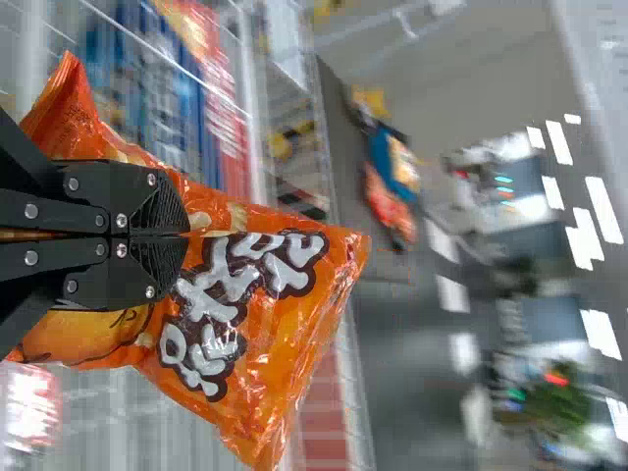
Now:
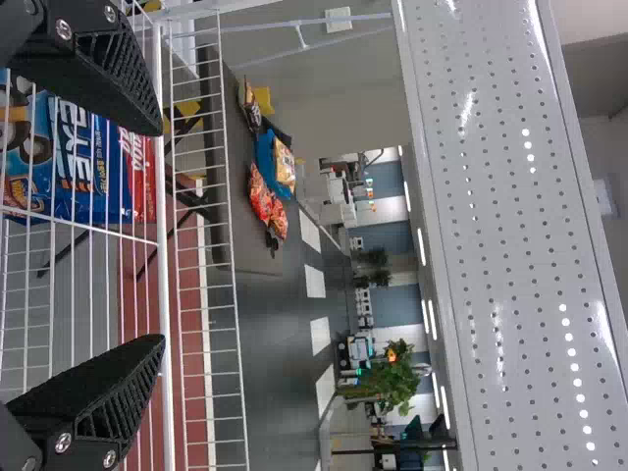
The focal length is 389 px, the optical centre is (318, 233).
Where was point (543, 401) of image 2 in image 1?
out of view
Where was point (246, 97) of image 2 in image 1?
[353, 98]
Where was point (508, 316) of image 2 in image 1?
out of view
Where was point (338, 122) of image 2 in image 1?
[458, 111]
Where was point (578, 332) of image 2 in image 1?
out of view
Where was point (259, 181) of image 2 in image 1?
[376, 182]
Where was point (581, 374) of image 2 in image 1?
out of view
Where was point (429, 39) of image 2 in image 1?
out of view
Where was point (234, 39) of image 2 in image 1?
[339, 46]
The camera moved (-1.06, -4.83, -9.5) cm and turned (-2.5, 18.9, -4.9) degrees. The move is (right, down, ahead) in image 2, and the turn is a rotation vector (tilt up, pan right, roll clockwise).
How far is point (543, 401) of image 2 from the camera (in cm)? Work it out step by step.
Same point in image 1: out of view, so can't triangulate
Estimated depth ≈ 39.3 cm
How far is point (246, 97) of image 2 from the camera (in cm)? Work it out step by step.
Same point in image 1: (353, 98)
Lens distortion: small
Without the rotation = (353, 98) rotated by (2.5, -18.9, 4.9) degrees = (235, 74)
Disparity in y = 74 - 97 = -23 px
Pixels from centre = 74 - 233 = -159 px
Depth = (focal length · move down - pixels from centre · move ahead) / disparity = (389 · (-4.83) - (-159) · (-9.5)) / (-23) = (-1878.87 - 1510.5) / (-23) = -3389.37 / (-23) = 147.4 cm
